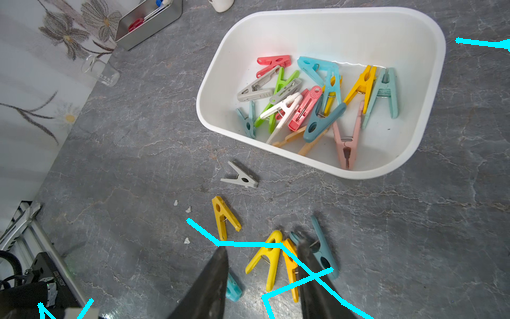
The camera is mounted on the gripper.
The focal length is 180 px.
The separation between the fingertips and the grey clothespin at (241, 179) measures 15 centimetres.
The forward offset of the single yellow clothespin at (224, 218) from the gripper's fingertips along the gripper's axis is 12 centimetres.
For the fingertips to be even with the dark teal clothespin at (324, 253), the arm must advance 6 centimetres.
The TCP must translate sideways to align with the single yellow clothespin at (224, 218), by 5 centimetres left.
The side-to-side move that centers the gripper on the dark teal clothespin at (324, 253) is 7 centimetres right.
